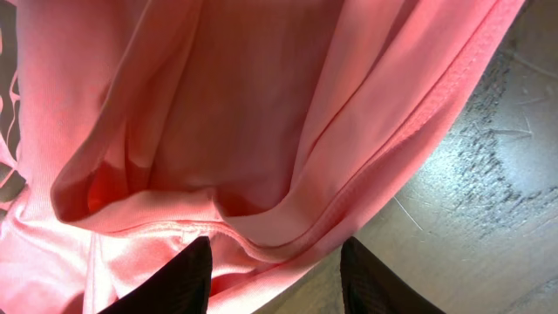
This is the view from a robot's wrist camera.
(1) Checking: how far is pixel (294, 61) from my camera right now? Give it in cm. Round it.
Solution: ~8 cm.
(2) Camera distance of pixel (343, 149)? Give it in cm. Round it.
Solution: ~9 cm.
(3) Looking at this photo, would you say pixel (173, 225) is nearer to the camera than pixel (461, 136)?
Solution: No.
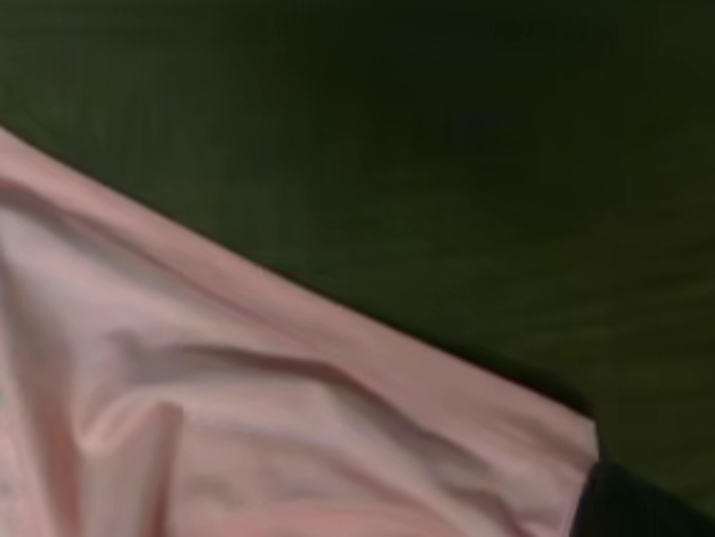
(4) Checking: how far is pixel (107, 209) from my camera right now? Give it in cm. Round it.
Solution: ~25 cm.
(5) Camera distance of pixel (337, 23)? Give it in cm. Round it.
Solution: ~26 cm.
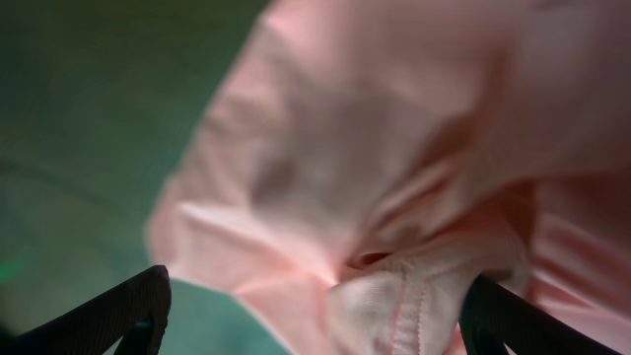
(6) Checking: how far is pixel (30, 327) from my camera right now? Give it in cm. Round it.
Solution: ~27 cm.
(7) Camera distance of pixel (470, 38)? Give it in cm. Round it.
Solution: ~11 cm.
